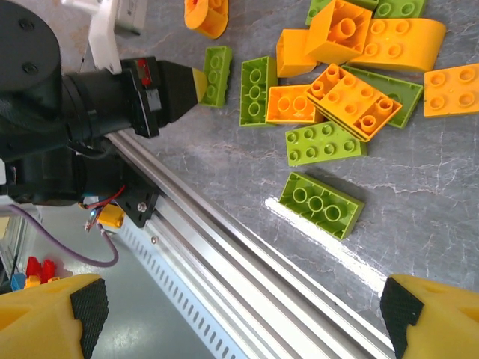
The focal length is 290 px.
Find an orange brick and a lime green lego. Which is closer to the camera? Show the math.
Orange brick: at (338, 30), depth: about 21.2 cm
Lime green lego: at (218, 56), depth: about 31.7 cm
Compare the depths: 21.2 < 31.7
Answer: orange brick
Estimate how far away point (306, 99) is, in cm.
24.9
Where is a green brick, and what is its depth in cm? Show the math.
Pixel: (319, 203)
Endpoints: (284, 187), (354, 223)
Size in pixels = sqrt((354 - 284)^2 + (223 - 187)^2) = 79 px
Physical size: about 6.6 cm
Distance from the camera = focal length * physical size / size in pixels = 290 * 6.6 / 79 = 24.2 cm
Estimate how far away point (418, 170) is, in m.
0.216
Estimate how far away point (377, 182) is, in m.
0.234
